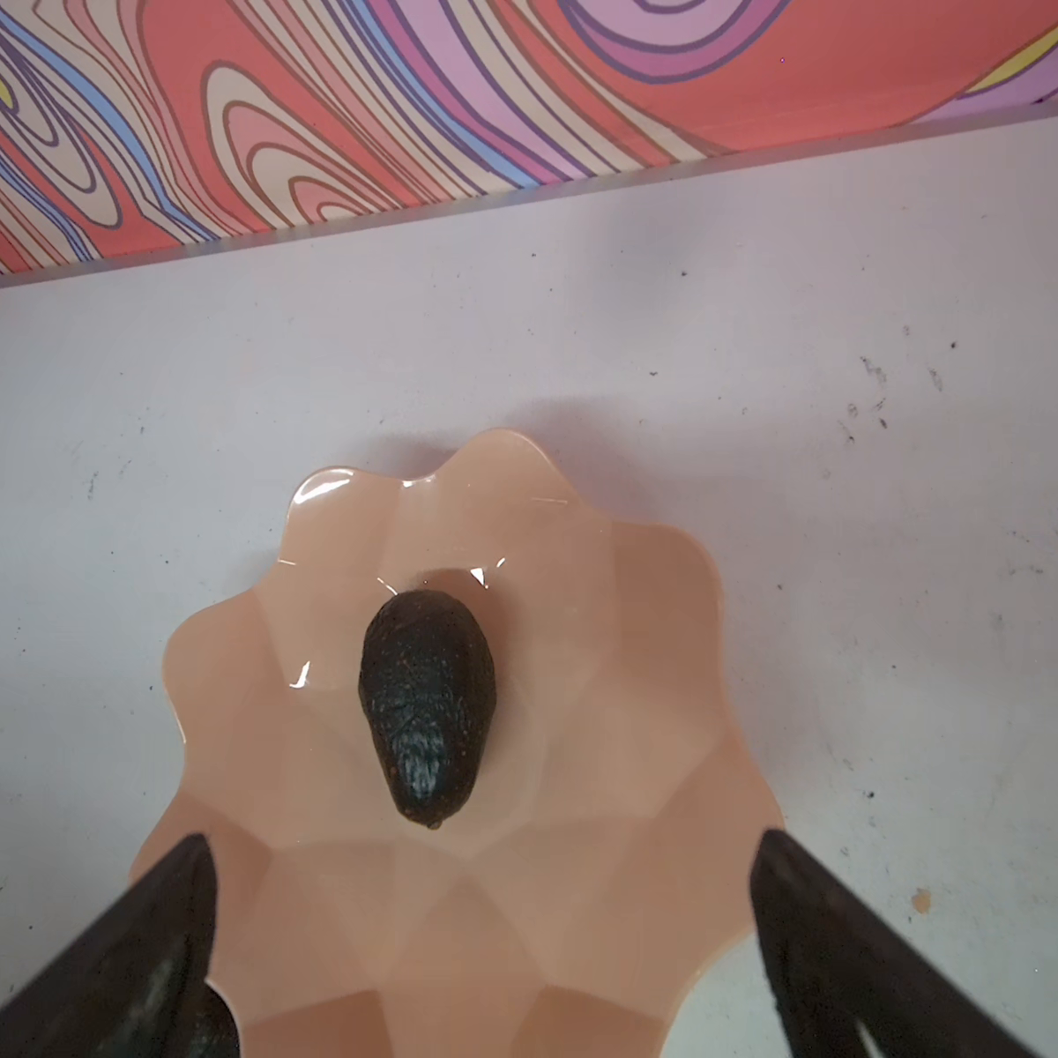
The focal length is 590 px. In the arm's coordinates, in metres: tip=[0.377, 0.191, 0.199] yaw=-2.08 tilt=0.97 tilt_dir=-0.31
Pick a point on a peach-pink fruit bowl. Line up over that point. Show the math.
Peach-pink fruit bowl: pixel (577, 915)
Where the gripper would land: (587, 855)
Gap right in the image ~ -0.005 m
Gap up in the image ~ -0.019 m
Image right, in the arm's axes = (cos(yaw), sin(yaw)) = (cos(-2.08), sin(-2.08)) = (-0.487, -0.873)
Image up, in the arm's axes = (-sin(yaw), cos(yaw)) = (0.873, -0.487)
Move = gap right * image right + gap up * image up = -0.005 * (-0.487, -0.873) + (-0.019) * (0.873, -0.487) = (-0.014, 0.014) m
Goal = tip + move = (0.377, 0.191) + (-0.014, 0.014) = (0.363, 0.205) m
Distance to move = sqrt((-0.014)**2 + 0.014**2) = 0.01980 m
Lined up before the move (within 0.02 m)? 0.01980 < 0.02, so yes
